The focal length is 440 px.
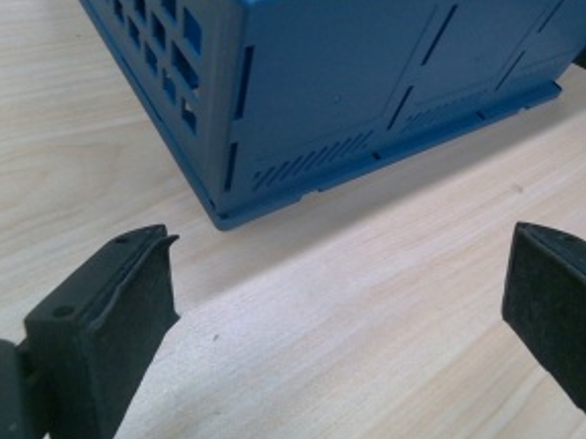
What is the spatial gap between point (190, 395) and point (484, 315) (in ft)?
0.401

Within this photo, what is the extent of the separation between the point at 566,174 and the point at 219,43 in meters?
0.219

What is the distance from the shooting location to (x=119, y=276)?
7.8cm

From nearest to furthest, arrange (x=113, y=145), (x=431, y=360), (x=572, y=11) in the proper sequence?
(x=431, y=360), (x=113, y=145), (x=572, y=11)

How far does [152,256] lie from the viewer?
90mm

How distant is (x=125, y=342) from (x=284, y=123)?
9.4 cm

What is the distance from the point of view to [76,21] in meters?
0.227

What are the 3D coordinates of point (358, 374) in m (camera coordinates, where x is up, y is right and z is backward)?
(-0.056, 0.024, -0.159)

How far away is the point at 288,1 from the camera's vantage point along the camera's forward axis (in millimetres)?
109

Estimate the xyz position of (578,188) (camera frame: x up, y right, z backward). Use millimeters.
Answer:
(17, 160, -246)

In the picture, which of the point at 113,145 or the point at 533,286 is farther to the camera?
the point at 113,145

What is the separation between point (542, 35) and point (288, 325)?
18.7 cm

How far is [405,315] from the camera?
0.176m

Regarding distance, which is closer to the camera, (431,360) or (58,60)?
(431,360)

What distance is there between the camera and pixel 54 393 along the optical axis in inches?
2.65

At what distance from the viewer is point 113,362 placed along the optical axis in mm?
73

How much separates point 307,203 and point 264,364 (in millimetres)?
73

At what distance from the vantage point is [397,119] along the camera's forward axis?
197 millimetres

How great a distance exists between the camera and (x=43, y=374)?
67mm

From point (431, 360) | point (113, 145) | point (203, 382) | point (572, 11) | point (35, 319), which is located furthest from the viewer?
point (572, 11)

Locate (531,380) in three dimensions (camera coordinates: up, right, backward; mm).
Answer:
(-64, 94, -173)

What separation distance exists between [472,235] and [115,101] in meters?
0.177

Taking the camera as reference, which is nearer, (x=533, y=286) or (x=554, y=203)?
(x=533, y=286)
